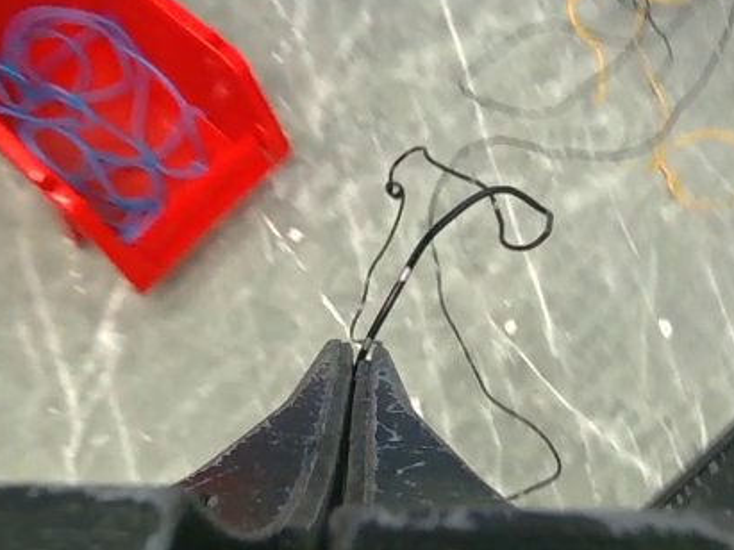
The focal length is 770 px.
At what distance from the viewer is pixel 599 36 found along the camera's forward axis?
1.818 feet

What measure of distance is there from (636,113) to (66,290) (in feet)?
1.291

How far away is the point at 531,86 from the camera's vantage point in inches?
20.87

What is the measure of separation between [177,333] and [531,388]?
211mm

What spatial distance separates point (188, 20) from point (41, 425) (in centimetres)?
22.6

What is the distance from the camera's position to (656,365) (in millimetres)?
485

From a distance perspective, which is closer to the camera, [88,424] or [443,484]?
[443,484]

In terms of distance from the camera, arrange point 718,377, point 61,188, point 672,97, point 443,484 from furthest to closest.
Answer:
point 672,97
point 718,377
point 61,188
point 443,484

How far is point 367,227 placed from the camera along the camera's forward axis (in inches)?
18.72

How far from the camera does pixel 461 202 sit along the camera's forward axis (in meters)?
0.492

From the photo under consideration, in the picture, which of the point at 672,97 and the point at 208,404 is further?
the point at 672,97

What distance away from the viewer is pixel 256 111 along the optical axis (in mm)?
424

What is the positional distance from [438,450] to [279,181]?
0.394 meters

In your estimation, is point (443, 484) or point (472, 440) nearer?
point (443, 484)

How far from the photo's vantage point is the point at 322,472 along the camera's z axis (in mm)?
86

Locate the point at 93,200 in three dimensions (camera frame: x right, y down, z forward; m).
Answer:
(-0.154, -0.042, 0.441)

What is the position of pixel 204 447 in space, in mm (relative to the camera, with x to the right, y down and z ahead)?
(-88, 93, 420)

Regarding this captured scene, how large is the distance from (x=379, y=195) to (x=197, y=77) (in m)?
0.129

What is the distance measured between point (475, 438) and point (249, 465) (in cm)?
37.7

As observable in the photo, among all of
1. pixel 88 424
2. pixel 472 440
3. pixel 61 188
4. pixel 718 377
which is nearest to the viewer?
pixel 61 188

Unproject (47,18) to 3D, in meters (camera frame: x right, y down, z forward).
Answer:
(-0.184, -0.148, 0.448)

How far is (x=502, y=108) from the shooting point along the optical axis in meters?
0.521

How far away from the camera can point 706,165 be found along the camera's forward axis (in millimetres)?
538
